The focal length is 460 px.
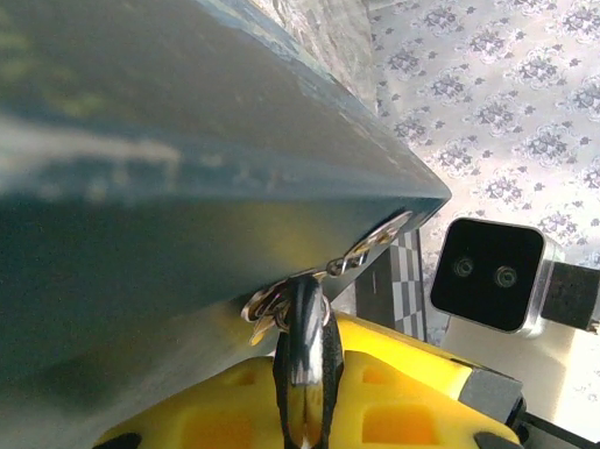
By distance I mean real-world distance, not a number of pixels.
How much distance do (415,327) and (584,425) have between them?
0.955 feet

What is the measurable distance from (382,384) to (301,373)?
18 millimetres

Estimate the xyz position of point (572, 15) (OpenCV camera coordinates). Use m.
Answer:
(0.396, -0.303, 0.652)

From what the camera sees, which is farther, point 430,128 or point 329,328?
point 430,128

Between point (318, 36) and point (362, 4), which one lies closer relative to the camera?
point (318, 36)

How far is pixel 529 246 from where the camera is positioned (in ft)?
0.575

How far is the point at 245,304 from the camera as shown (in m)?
0.091

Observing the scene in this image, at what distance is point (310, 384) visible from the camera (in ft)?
0.223

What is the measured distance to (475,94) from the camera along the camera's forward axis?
70.2 cm

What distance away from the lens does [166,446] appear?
0.061 m

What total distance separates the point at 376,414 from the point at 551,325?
137mm

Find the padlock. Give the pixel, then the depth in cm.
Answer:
(308, 376), 6.8 cm

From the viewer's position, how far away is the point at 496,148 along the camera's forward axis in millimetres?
686

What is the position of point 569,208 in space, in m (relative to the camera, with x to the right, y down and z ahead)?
(0.380, -0.022, 0.643)

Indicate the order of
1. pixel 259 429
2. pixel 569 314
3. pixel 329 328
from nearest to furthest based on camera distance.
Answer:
pixel 259 429, pixel 329 328, pixel 569 314

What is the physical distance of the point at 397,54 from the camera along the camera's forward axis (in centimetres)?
75.5

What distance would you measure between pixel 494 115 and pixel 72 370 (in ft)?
2.396

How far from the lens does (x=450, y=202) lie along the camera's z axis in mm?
708

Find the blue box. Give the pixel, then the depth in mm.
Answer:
(93, 168), 41 mm
